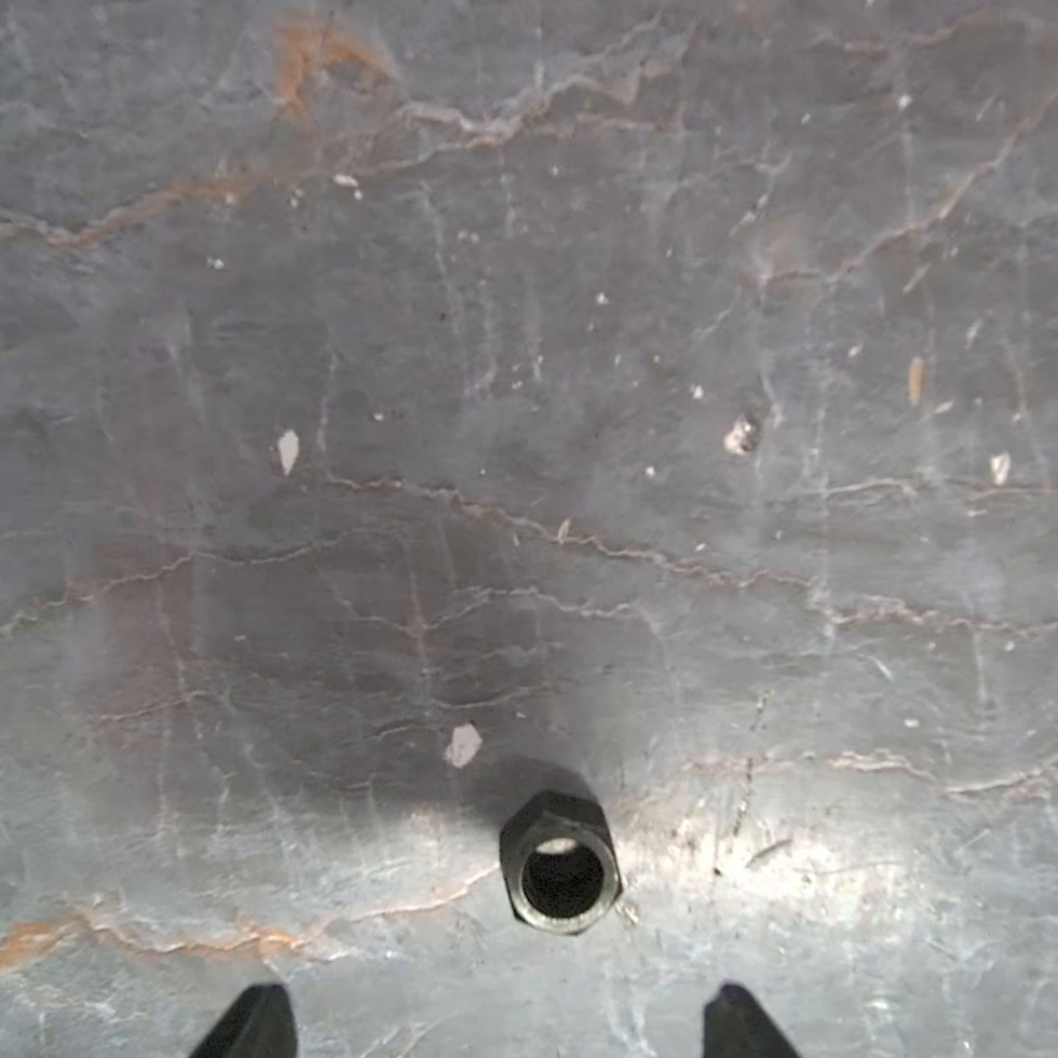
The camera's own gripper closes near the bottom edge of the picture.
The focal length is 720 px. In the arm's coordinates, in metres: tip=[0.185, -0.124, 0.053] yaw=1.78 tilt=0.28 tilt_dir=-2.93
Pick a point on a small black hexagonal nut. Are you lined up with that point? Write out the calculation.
Small black hexagonal nut: pixel (558, 867)
Where the gripper would land: (482, 848)
Error right in the image ≈ 0.015 m
Error up in the image ≈ 0.000 m
Image right, in the arm's axes = (cos(yaw), sin(yaw)) = (cos(1.78), sin(1.78)) = (-0.208, 0.978)
Image up, in the arm's axes = (-sin(yaw), cos(yaw)) = (-0.978, -0.208)
Move = error right × image right + error up × image up = 0.015 × (-0.208, 0.978) + 0.000 × (-0.978, -0.208) = (-0.003, 0.015) m
Goal = tip + move = (0.185, -0.124) + (-0.003, 0.015) = (0.182, -0.109) m
Length of the move = √((-0.003)² + 0.015²) = 0.015 m
Lined up (within 0.02 m)? 0.015 < 0.02, so yes
